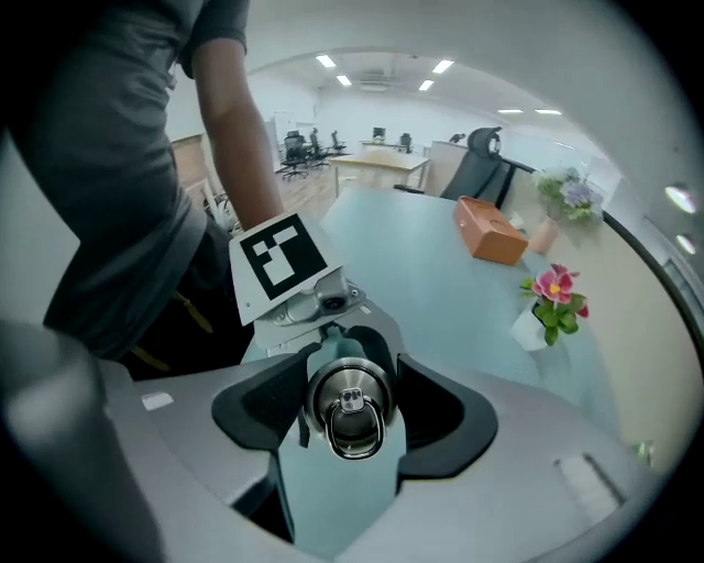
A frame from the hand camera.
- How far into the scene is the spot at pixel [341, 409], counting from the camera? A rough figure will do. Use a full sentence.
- The z-distance from the camera to the spot at pixel [341, 409] is 0.07 meters.
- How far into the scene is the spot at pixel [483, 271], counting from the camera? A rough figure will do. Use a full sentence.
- The z-distance from the camera to the spot at pixel [483, 271] is 0.35 meters.
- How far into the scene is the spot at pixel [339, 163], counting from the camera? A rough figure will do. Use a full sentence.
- The z-distance from the camera to the spot at pixel [339, 163] is 1.37 meters.
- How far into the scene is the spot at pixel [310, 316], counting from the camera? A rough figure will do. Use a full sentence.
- The z-distance from the camera to the spot at pixel [310, 316] is 0.12 meters.
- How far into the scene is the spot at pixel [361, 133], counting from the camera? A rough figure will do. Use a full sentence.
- The z-distance from the camera to the spot at pixel [361, 133] is 4.19 meters.
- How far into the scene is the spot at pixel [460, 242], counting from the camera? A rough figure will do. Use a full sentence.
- The z-distance from the camera to the spot at pixel [460, 242] is 0.43 meters.
